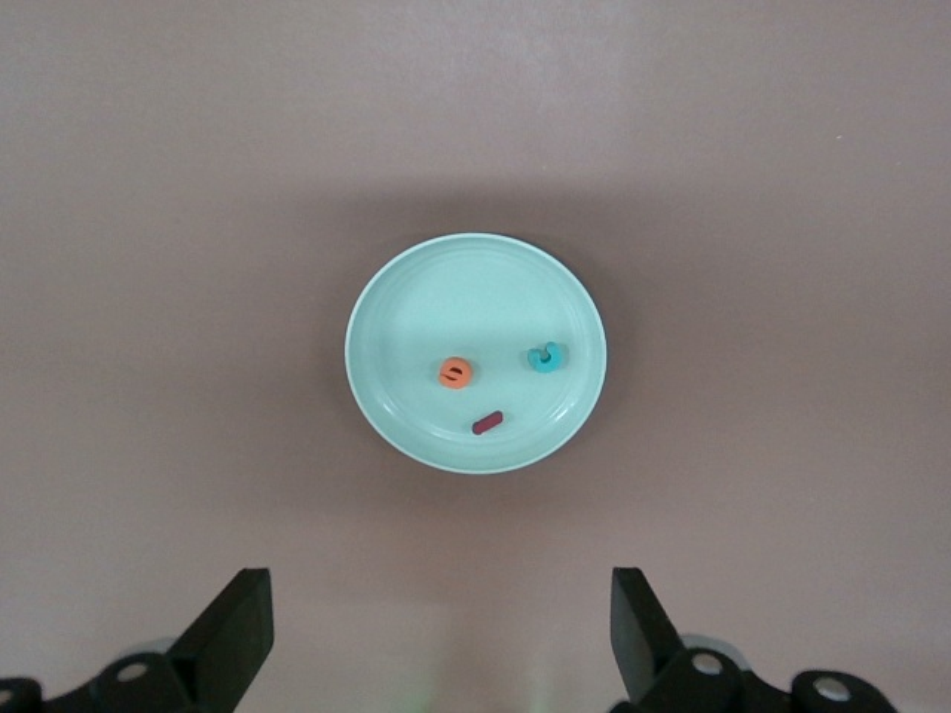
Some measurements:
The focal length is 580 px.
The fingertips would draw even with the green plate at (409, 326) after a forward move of 11 inches.
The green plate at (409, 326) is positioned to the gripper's left.
